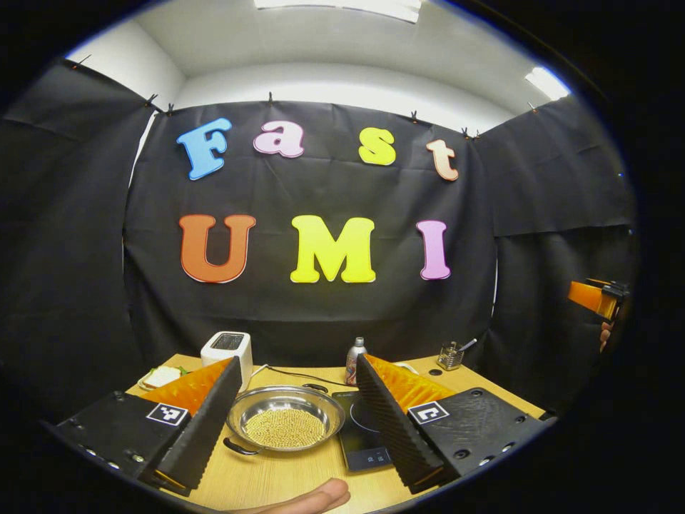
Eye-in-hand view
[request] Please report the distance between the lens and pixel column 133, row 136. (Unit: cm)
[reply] The depth is 56.7 cm.
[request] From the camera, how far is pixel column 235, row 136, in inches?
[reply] Close to 32.6 in.
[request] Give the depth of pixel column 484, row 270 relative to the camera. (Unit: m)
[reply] The camera is 0.967 m from pixel column 484, row 270.
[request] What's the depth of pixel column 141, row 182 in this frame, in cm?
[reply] Roughly 66.9 cm from the viewpoint.
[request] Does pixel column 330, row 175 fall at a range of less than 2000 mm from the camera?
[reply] yep
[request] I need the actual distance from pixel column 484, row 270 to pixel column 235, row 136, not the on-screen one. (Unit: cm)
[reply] About 137.2 cm.
